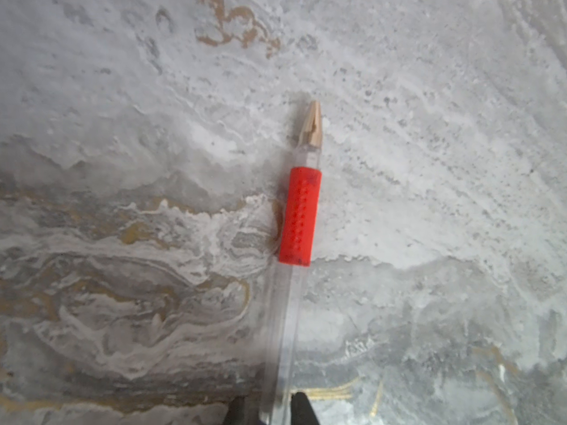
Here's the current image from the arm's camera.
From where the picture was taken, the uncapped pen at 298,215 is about 9.6 cm away.
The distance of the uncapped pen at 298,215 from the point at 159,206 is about 4.3 cm.
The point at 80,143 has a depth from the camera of 8.4 cm.
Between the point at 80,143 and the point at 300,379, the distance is 9.7 cm.
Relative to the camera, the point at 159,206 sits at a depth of 8.9 cm.
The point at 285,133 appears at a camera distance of 10.4 cm.
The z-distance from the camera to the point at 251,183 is 9.9 cm.
